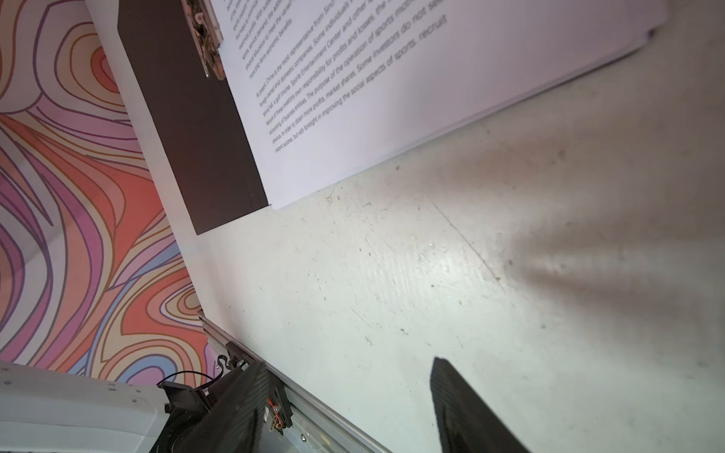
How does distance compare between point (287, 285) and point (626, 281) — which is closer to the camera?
point (626, 281)

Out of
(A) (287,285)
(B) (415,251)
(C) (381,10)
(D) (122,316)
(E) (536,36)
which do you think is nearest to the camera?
(E) (536,36)

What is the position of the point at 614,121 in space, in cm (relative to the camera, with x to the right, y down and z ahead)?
(7.3, -2.9, 8.2)

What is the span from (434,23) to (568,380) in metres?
0.143

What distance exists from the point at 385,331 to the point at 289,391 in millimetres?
245

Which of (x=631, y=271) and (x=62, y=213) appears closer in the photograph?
(x=631, y=271)

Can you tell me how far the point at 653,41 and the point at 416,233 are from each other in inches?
3.72

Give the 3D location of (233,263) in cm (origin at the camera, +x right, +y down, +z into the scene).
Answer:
(-17.4, 4.6, 34.4)

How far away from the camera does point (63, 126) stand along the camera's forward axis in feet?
1.568

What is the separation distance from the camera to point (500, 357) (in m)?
0.130

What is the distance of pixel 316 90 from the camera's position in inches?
6.00

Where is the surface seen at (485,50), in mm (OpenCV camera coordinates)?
(43, -58, 95)

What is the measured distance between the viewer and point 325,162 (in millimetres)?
167

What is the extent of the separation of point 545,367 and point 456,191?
3.11 inches

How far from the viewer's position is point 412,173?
0.423ft

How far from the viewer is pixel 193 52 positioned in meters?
0.239

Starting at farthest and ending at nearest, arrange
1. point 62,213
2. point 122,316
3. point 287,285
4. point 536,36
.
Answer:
point 122,316, point 62,213, point 287,285, point 536,36

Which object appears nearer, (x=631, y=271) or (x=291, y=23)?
(x=631, y=271)

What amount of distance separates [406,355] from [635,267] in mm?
121

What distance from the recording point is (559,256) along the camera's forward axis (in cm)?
10.1

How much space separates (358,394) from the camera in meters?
0.229

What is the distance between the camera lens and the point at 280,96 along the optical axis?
0.175m
